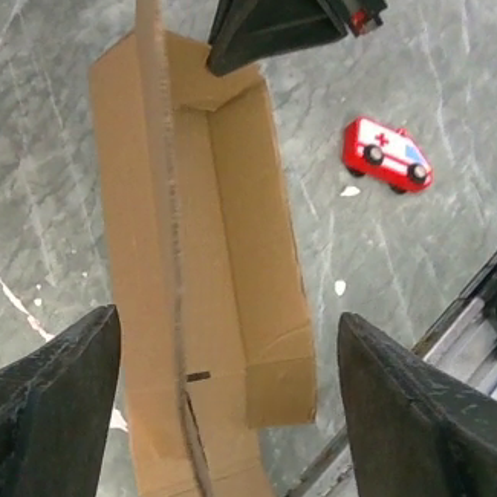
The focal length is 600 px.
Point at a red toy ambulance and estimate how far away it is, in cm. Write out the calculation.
Pixel: (380, 152)
Opposite edges: (344, 139), (431, 172)
Size in pixels = √((431 − 344)² + (172 − 139)²) = 93 px
Real size ≈ 7.0 cm
Depth = focal length × real size ÷ size in pixels = 600 × 7.0 ÷ 93 = 45.2 cm
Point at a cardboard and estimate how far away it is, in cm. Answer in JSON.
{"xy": [220, 366], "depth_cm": 35.3}
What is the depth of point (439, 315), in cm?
45.5
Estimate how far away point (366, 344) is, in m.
0.124
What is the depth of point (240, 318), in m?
0.370
